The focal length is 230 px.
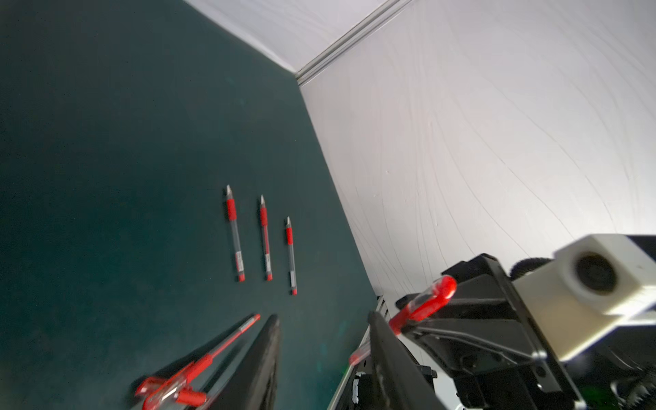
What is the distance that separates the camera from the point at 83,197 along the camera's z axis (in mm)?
215

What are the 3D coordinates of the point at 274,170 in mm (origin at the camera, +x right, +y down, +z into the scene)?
(-105, -55, 484)

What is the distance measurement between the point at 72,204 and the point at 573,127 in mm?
855

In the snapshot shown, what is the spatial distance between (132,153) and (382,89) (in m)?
0.636

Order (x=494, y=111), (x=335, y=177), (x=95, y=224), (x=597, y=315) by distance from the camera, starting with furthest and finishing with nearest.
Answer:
(x=335, y=177) → (x=494, y=111) → (x=95, y=224) → (x=597, y=315)

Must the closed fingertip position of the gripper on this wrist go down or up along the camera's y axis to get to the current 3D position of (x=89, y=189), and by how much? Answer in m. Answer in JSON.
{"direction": "up", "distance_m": 0.058}

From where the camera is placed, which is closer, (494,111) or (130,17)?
(130,17)

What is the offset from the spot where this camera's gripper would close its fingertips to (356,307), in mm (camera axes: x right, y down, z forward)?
(79, 205, 479)

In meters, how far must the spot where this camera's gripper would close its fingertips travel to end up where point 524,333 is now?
0.162

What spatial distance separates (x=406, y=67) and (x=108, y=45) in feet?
2.134

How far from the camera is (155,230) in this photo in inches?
10.10

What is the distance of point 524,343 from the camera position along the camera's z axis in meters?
0.159

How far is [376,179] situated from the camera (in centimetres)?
71.6

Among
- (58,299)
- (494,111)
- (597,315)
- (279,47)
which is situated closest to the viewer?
(597,315)

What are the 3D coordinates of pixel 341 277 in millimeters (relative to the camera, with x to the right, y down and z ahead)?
(42, 182, 564)

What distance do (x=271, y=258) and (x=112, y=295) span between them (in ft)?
0.686

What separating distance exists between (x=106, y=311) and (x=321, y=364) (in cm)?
33.1

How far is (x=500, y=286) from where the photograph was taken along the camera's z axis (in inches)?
7.42

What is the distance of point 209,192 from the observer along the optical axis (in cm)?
33.2

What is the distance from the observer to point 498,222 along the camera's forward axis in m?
0.585

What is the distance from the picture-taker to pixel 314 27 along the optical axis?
0.630m

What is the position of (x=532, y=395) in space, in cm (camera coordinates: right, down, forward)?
(14.3, 12.7, 15.8)

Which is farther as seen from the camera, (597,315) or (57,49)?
(57,49)

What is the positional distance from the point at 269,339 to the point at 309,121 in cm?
69.4

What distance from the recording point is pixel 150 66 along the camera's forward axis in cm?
32.0

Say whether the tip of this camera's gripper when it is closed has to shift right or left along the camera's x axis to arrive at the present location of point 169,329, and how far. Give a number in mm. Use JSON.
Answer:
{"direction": "left", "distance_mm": 161}

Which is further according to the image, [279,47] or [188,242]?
[279,47]
